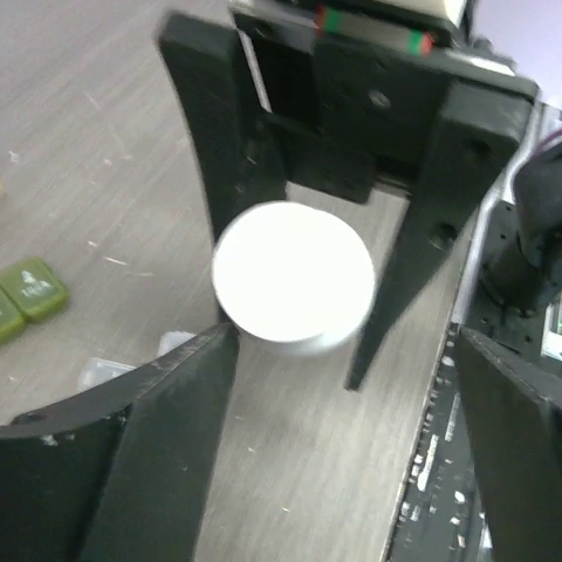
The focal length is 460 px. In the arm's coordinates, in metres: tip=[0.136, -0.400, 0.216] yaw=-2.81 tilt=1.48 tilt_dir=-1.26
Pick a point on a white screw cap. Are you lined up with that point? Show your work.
White screw cap: at (293, 266)
Spot straight below the gripper: (344, 335)
Offset right in the picture ≈ -0.020 m
Offset up in the picture ≈ 0.006 m
Picture right, in the arm's axes = (cos(yaw), sin(yaw)) = (cos(-2.81), sin(-2.81)) = (-0.946, -0.326)
Picture up, in the arm's axes = (-sin(yaw), cos(yaw)) = (0.326, -0.946)
Move = offset right × picture right + offset up × picture up = -0.020 × (-0.946, -0.326) + 0.006 × (0.326, -0.946) = (0.021, 0.001) m
Target = tip + move = (0.136, -0.400) + (0.021, 0.001) = (0.157, -0.399) m
Distance to move = √(0.021² + 0.001²) = 0.021 m
Lined up (within 0.02 m)? 0.021 ≥ 0.02, so no
